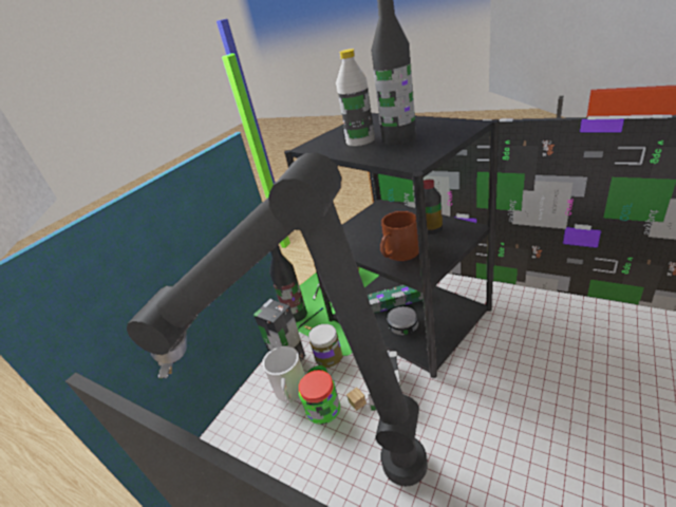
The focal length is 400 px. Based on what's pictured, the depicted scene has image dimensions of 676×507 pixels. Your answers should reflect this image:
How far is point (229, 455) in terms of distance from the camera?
537mm

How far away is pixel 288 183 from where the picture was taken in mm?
481

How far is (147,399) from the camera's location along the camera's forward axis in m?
1.271

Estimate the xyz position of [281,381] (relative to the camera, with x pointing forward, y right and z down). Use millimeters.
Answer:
(981, -138, 312)

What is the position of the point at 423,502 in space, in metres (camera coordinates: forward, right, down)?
(0.788, 0.166, 0.487)

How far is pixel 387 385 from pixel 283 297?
605mm

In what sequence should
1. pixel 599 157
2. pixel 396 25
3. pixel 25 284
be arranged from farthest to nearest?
pixel 599 157
pixel 25 284
pixel 396 25

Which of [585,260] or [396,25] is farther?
[585,260]

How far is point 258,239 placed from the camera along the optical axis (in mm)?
534

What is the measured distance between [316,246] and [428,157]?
1.161 feet

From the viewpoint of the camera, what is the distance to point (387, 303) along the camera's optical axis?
1220mm

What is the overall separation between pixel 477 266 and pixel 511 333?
559 millimetres

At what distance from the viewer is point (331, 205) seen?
1.726 ft

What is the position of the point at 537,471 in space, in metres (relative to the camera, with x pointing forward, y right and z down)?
(0.796, 0.393, 0.431)

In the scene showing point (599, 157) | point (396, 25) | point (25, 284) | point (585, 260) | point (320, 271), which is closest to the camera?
point (320, 271)

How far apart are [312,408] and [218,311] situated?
68.6cm

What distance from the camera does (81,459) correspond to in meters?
1.910

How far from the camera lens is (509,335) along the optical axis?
3.570 ft

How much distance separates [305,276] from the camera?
9.227 ft

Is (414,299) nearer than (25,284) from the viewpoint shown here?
No

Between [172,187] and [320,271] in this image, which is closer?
[320,271]

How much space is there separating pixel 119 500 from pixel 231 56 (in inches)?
93.37

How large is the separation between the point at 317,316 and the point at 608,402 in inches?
30.92
